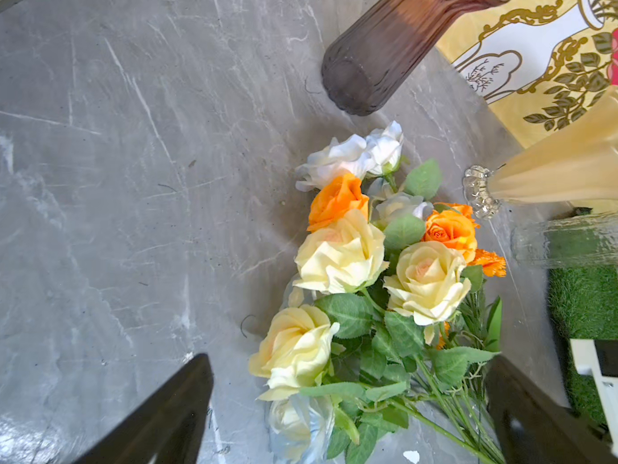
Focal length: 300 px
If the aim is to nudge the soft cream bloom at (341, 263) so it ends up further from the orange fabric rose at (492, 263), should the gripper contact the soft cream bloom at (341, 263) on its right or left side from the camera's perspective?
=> Right.
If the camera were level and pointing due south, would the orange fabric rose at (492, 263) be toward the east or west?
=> West.
